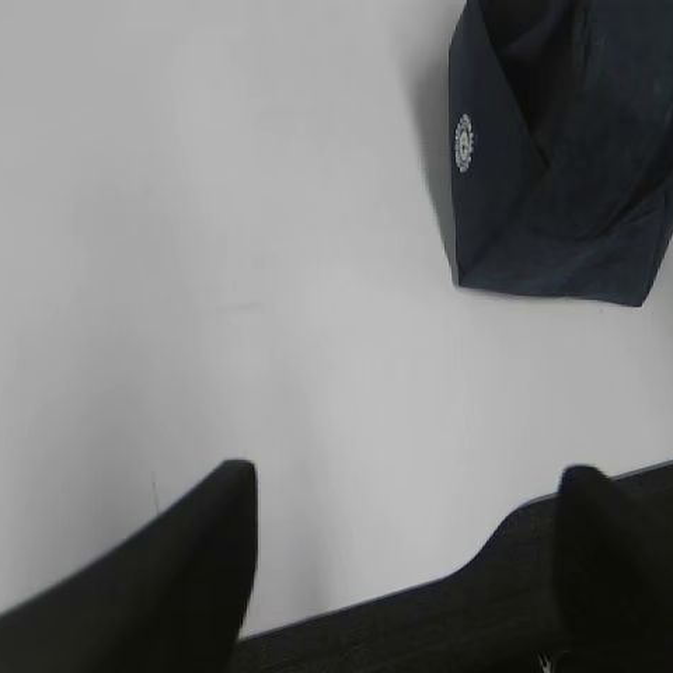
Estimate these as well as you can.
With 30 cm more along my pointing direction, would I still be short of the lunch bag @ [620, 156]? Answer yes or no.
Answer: no
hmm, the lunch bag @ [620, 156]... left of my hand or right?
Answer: right
